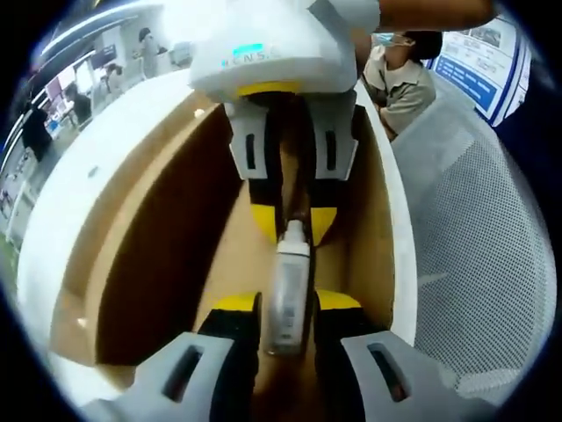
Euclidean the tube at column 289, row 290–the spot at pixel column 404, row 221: 166 mm
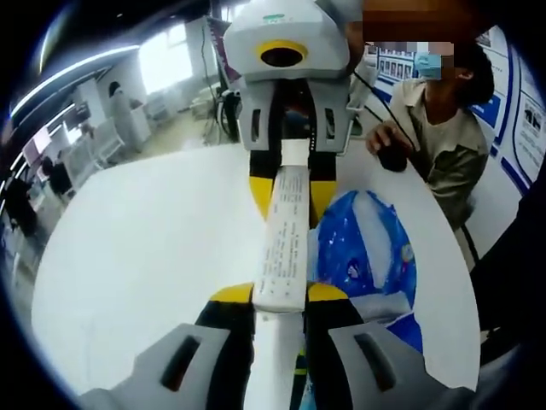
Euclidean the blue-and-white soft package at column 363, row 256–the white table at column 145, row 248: 283 mm
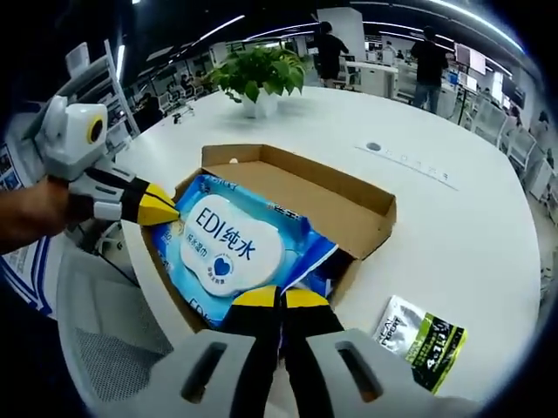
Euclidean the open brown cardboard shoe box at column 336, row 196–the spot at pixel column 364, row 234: 113 mm
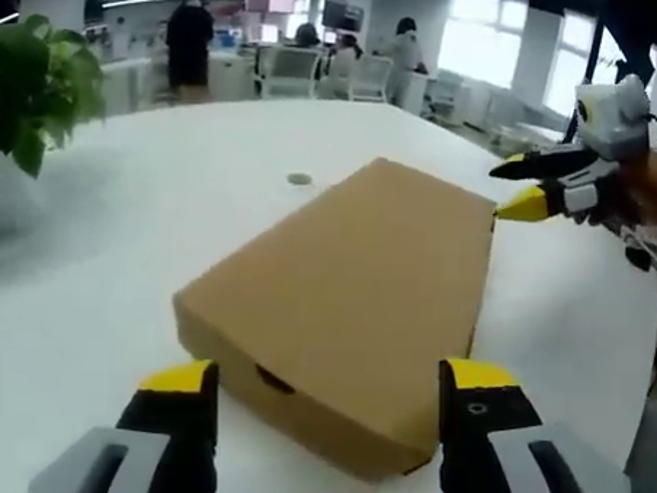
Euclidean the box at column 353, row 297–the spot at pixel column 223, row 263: 82 mm
